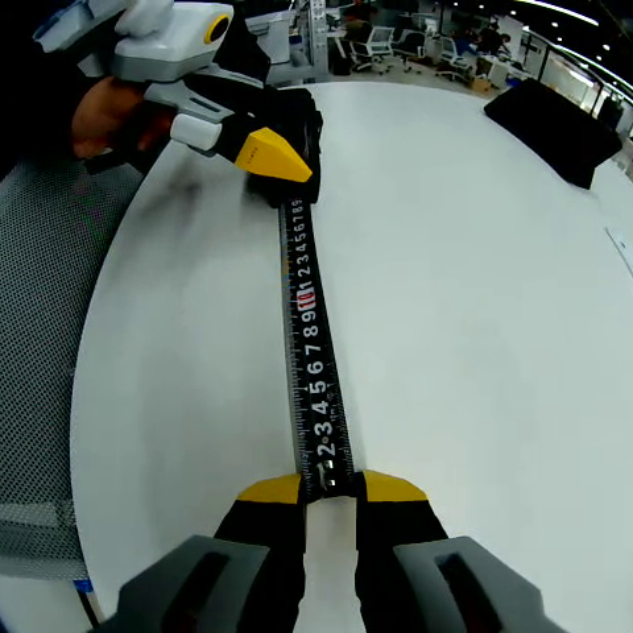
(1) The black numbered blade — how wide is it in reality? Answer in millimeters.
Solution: 20mm.
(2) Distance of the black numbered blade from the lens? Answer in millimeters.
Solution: 108mm.
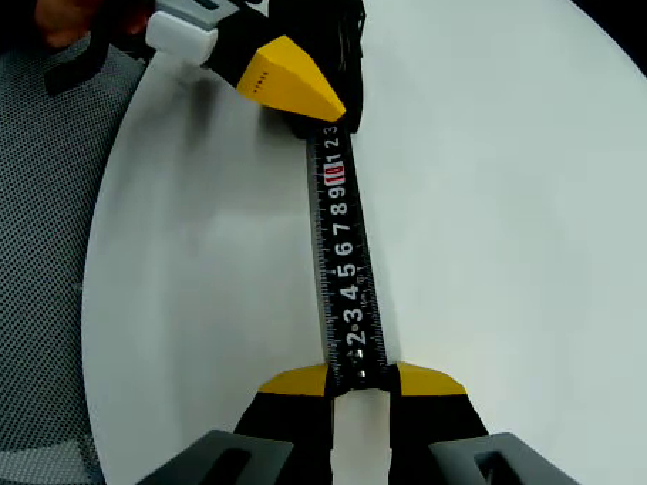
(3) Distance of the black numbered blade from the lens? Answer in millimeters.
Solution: 111mm.
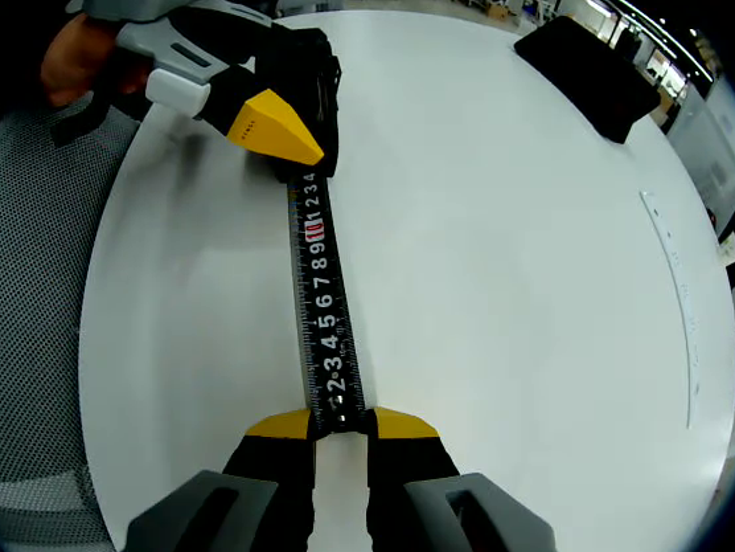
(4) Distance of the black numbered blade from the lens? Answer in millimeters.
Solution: 115mm.
